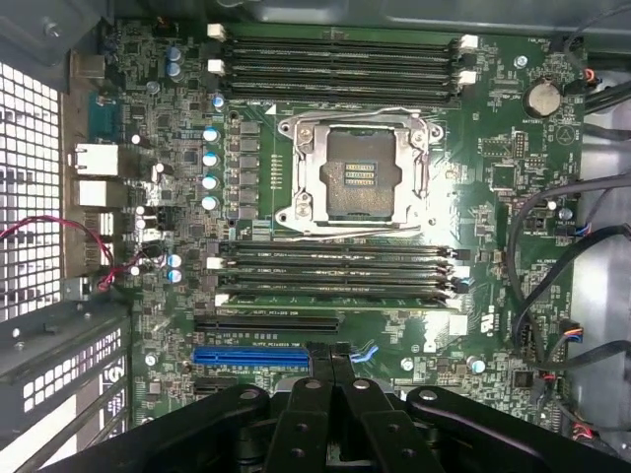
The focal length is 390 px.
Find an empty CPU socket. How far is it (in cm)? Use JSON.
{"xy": [360, 172], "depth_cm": 24.1}
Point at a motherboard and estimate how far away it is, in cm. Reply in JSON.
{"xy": [493, 197], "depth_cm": 24.7}
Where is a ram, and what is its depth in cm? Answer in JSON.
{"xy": [335, 299], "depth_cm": 24.8}
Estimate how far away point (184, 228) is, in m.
0.244
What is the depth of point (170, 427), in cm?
8.5
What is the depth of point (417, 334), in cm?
25.1
